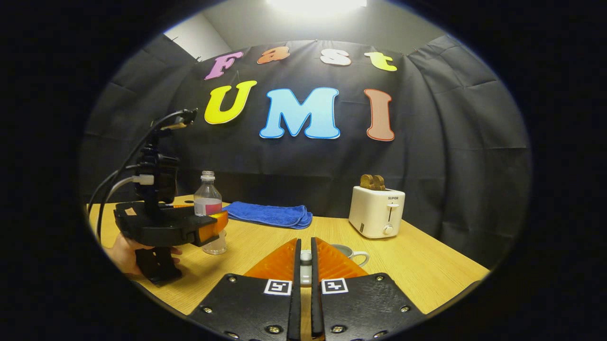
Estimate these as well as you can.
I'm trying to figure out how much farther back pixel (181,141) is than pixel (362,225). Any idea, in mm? roughly 234 mm
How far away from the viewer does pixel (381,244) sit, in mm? roughly 343 mm
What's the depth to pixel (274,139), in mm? roughly 626 mm
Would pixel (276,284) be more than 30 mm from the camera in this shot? yes
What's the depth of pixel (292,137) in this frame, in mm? roughly 620 mm
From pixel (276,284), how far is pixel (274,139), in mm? roughly 623 mm
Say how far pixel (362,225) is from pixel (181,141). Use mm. roughly 997 mm
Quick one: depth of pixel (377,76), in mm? roughly 603 mm
